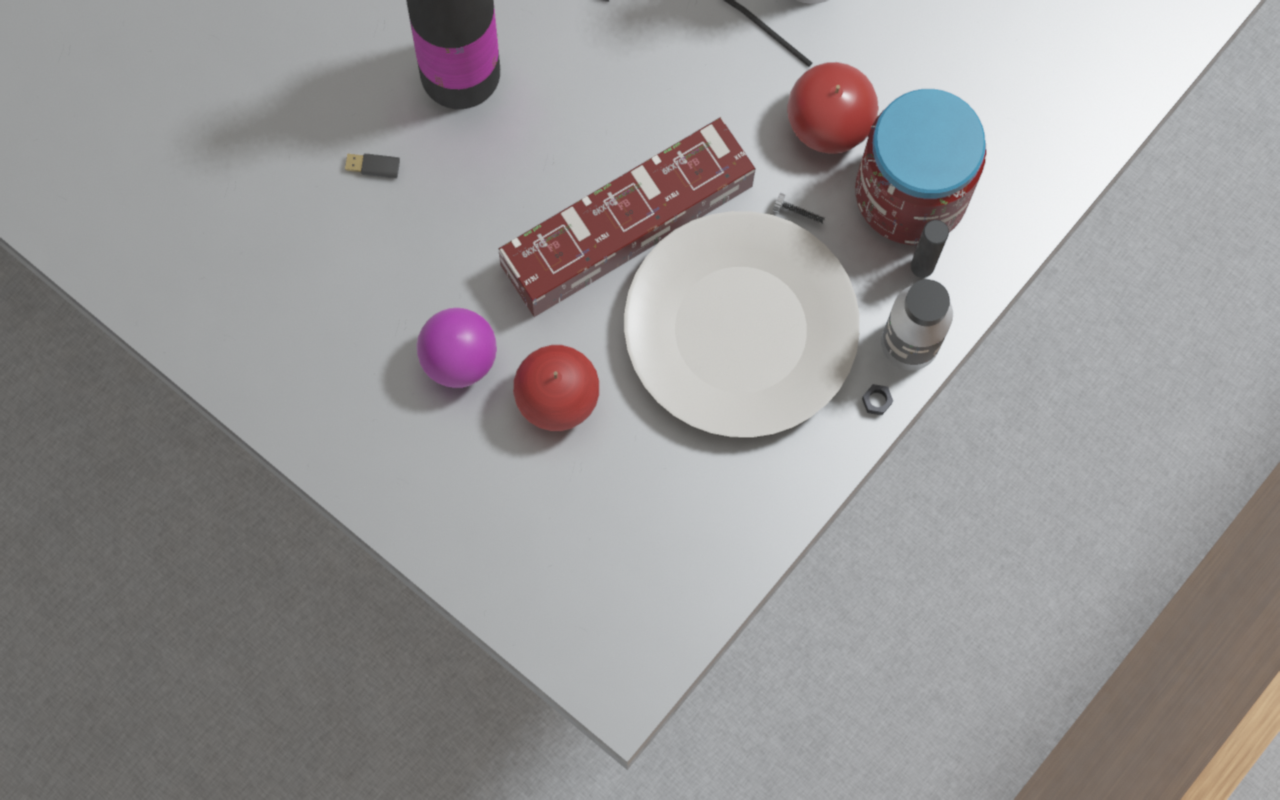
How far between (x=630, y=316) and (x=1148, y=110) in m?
0.419

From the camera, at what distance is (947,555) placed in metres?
2.703

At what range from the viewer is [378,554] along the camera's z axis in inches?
69.86

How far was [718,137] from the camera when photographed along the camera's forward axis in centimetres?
181.4

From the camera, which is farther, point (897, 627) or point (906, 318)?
point (897, 627)

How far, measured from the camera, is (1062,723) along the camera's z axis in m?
2.659

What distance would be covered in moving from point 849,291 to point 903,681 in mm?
948

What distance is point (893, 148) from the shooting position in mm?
1740

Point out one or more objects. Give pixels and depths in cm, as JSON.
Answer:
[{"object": "plug", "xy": [373, 165], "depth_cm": 183.9}, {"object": "bottle", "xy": [917, 325], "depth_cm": 173.2}]

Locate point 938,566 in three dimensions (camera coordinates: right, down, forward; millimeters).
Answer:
(319, 178, 2700)

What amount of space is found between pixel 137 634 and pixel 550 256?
41.57 inches

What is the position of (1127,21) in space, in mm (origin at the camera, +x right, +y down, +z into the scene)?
(364, -283, 1886)

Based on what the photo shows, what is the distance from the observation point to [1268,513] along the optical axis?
7.695ft

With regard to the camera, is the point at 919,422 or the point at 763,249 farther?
the point at 919,422

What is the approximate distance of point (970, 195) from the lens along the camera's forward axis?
177.5 centimetres

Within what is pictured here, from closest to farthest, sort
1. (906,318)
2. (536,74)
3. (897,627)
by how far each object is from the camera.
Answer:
(906,318), (536,74), (897,627)

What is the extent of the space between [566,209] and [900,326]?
0.832 feet

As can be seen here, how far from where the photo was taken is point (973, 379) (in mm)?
2754
